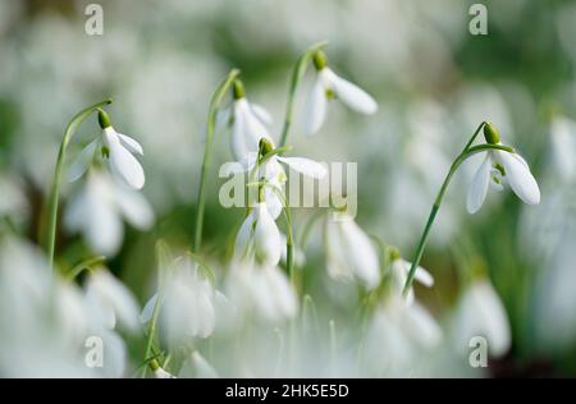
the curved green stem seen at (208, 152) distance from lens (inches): 21.0
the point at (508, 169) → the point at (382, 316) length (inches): 3.0
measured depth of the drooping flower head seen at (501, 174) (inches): 20.7
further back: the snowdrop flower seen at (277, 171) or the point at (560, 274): point at (560, 274)
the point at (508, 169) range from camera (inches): 20.2
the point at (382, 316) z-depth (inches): 22.0
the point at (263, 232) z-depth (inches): 19.5
